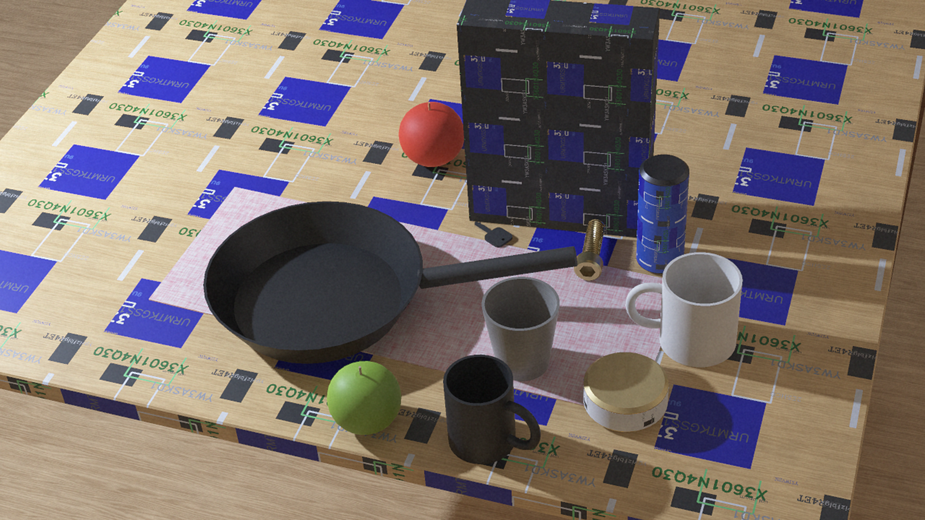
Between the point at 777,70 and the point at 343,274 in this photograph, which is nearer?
the point at 343,274

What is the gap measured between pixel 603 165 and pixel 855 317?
31.8 centimetres

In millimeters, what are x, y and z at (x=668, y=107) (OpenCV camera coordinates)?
(262, -193, 1866)

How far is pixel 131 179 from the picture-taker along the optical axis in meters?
1.81

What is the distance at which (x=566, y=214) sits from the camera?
168.3cm

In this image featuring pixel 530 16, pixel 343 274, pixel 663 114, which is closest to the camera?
pixel 530 16

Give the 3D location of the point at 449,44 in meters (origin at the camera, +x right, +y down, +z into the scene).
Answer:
(-0.018, -0.294, 1.999)

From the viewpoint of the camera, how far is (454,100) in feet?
6.24

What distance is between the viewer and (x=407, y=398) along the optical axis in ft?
4.98

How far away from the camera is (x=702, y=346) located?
150.6cm

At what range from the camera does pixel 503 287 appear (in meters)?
1.52

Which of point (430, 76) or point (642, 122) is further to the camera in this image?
point (430, 76)

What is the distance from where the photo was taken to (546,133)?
1.61m

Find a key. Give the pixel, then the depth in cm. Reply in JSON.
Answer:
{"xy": [495, 235], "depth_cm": 169.3}

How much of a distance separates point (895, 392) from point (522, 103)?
132.3 cm

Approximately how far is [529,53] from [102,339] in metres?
0.56

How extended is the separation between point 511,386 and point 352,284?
306 millimetres

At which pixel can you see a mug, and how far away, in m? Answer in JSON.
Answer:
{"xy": [691, 321], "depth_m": 1.486}

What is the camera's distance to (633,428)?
1.46 m
